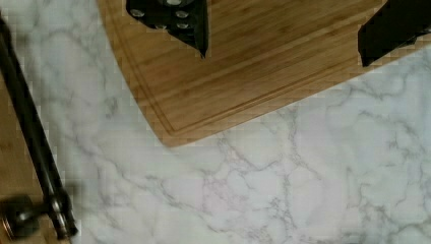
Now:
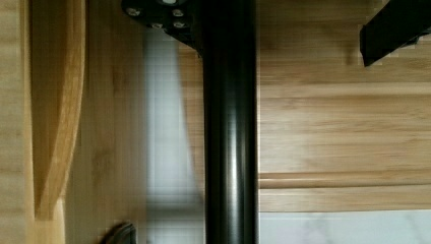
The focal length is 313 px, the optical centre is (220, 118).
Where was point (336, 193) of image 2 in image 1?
[220, 123]
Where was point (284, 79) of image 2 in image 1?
[179, 83]
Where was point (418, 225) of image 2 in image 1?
[265, 124]
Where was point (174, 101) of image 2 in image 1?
[138, 110]
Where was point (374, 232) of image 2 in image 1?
[246, 135]
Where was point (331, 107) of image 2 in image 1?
[203, 87]
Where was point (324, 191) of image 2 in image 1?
[214, 124]
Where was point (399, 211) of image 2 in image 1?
[254, 122]
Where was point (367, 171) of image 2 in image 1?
[229, 108]
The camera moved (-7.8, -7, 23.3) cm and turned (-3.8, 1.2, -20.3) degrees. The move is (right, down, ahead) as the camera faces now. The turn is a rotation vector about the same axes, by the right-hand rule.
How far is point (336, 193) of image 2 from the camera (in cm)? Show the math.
Same point in image 1: (220, 123)
Lens distortion: small
With the camera's turn undone = (220, 123) rotated by (3.8, -1.2, 20.3) degrees = (215, 101)
Disparity in x = 215 − 336 = -121 px
Pixels from centre = 215 − 220 = -5 px
Depth = (focal length × move right − pixels from centre × move ahead) ÷ disparity = (313 × (-7.8) − (-5) × 23.3) ÷ (-121) = (-2441.4 − (-116.5)) ÷ (-121) = -2324.9 ÷ (-121) = 19.2 cm
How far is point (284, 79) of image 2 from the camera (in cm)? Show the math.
Same point in image 1: (179, 83)
Lens distortion: small
With the camera's turn undone = (179, 83) rotated by (3.8, -1.2, 20.3) degrees = (191, 49)
Disparity in x = 191 − 284 = -93 px
Pixels from centre = 191 − 220 = -29 px
Depth = (focal length × move right − pixels from centre × move ahead) ÷ disparity = (313 × (-7.8) − (-29) × 23.3) ÷ (-93) = (-2441.4 − (-675.7)) ÷ (-93) = -1765.7 ÷ (-93) = 19.0 cm
